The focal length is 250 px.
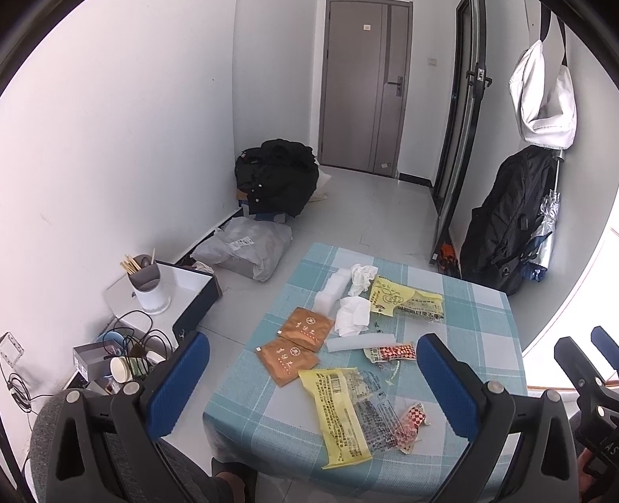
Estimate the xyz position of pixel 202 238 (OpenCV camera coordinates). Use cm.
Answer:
(-52.4, -7.0, 112.7)

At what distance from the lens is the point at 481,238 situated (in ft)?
1.767

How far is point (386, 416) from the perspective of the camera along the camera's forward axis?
0.231m

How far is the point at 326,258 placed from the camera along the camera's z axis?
1.540 feet

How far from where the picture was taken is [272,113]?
1518 millimetres

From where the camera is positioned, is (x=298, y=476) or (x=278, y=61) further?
(x=278, y=61)

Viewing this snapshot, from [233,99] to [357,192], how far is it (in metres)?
1.202

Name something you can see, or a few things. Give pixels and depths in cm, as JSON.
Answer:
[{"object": "counter", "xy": [490, 313], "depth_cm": 35.6}, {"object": "red checkered wrapper", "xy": [411, 425], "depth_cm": 20.8}]

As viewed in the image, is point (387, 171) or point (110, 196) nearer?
point (110, 196)

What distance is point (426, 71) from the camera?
165.5 centimetres

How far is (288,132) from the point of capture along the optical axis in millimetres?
1878

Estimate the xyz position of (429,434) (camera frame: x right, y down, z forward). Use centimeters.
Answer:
(14.2, 21.3, 20.4)

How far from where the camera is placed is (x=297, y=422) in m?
0.225

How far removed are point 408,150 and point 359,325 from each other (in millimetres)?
2354

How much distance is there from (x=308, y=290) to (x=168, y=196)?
0.793m

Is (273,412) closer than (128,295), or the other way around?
(273,412)

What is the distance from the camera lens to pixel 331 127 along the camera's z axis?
2320 millimetres

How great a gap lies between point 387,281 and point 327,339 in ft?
0.506
